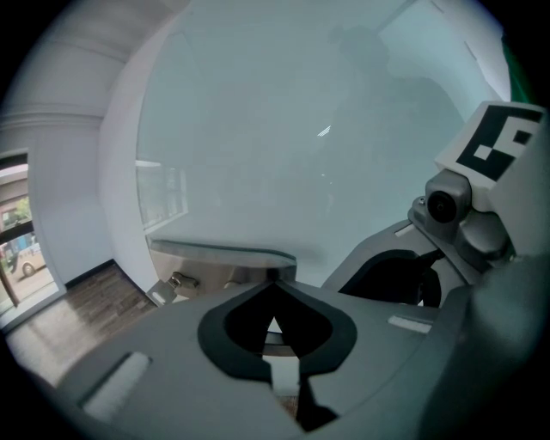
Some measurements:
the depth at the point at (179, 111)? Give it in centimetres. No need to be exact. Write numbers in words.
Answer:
Nine centimetres
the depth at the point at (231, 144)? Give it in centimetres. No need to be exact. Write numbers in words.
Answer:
Ten centimetres
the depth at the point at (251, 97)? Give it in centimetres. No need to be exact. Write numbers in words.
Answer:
Eight centimetres
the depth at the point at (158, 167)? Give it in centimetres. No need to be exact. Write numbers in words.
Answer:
Eleven centimetres
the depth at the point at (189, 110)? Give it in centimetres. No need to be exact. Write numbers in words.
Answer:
Nine centimetres
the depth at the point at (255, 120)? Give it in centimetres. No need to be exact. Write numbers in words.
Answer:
Nine centimetres
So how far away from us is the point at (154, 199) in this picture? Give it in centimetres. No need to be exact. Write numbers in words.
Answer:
Twelve centimetres
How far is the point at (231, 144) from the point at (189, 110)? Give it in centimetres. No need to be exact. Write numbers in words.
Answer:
Seven centimetres
